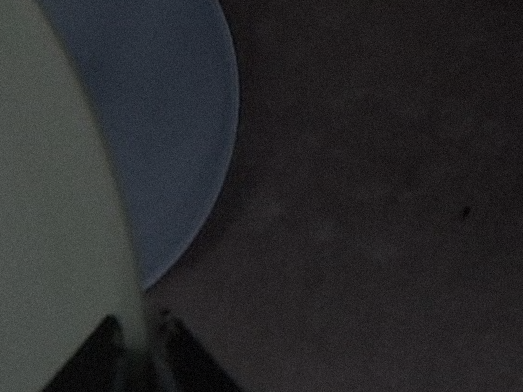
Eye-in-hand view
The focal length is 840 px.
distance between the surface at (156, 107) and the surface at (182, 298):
8.8 centimeters
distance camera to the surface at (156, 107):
38.5 centimeters
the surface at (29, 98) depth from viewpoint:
14.5 centimeters
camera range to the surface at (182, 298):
37.6 centimeters
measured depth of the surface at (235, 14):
38.2 centimeters
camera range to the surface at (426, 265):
35.0 centimeters
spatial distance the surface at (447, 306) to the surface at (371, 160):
6.5 centimeters
